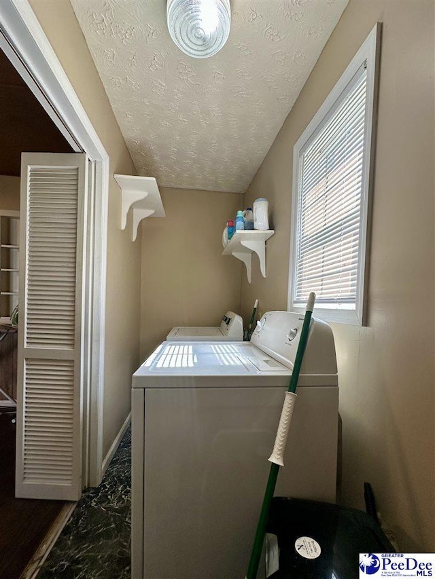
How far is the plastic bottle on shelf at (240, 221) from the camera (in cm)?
196.5
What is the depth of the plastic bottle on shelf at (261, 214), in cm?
187.4
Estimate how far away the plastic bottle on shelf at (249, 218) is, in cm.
207.0
